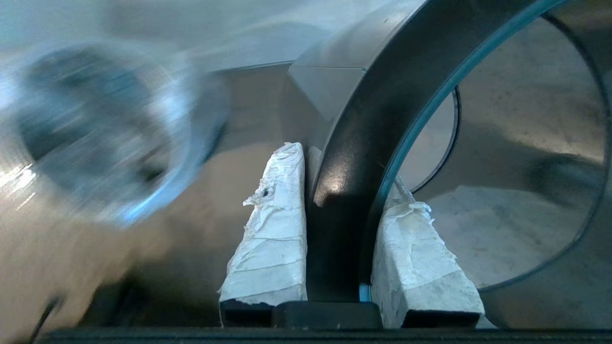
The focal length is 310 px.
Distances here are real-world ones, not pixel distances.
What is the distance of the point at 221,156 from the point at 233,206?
4.63 inches

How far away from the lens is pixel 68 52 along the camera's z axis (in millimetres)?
348

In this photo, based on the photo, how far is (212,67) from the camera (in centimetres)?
66.0

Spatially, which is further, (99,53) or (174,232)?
(174,232)

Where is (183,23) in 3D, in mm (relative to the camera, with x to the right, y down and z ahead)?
(-254, -311, 633)

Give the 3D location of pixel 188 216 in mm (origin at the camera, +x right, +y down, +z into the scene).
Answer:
(-267, 97, 699)

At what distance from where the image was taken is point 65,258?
2.192ft

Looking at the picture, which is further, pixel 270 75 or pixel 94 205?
pixel 270 75

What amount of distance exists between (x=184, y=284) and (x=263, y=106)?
17.91 inches

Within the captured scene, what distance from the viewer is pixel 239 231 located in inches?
28.49

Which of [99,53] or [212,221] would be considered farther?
[212,221]

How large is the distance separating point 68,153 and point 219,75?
1.187ft

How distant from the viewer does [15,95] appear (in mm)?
349

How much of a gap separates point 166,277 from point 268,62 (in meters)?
0.543

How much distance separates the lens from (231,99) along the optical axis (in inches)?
26.62

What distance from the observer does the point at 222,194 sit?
704 millimetres

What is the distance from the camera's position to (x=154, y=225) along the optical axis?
2.259 feet

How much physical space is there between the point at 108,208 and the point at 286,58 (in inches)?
18.41

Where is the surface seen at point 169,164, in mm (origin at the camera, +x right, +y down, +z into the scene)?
(-175, -13, 393)

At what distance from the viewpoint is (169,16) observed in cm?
62.6

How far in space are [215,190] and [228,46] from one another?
12.43 inches
